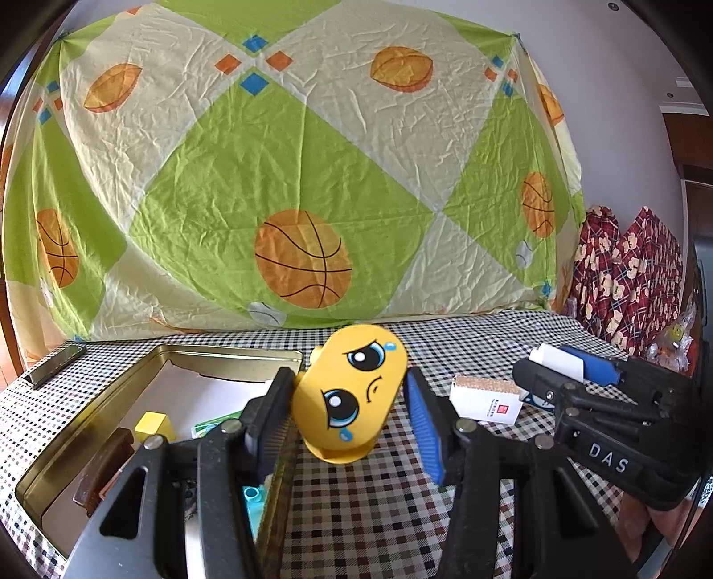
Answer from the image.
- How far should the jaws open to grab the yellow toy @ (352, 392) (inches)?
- 1.5 in.
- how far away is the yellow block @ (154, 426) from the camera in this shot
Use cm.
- 17.2 cm.
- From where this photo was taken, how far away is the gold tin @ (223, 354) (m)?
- 0.295 m.
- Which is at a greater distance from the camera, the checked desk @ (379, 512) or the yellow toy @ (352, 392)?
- The checked desk.
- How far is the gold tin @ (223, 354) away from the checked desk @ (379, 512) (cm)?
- 24.0 cm.
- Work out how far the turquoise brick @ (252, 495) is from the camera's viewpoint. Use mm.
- 119 mm.
